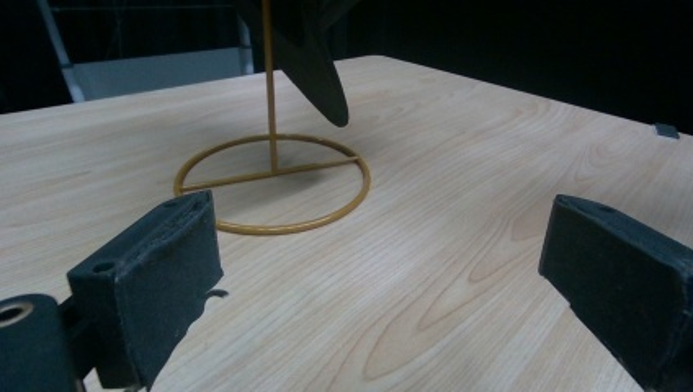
Input: Estimate the camera's range to the thin upright rod seen at (268, 80). (Unit: millimetres) Tell me briefly.
Output: Depth: 251 millimeters.
Input: Can you tell how far the spot at pixel (280, 324) is from the camera? (Unit: millimetres) Tell me briefly.
Output: Somewhere near 180 millimeters.
Input: How far back from the lens is the spot at pixel (84, 110)? (Unit: millimetres) Tell me briefly.
Output: It's 419 millimeters away.
Input: What's the distance to the spot at pixel (71, 307) from the camera position? (Unit: millimetres) Tell me briefly.
Output: Somewhere near 61 millimeters.
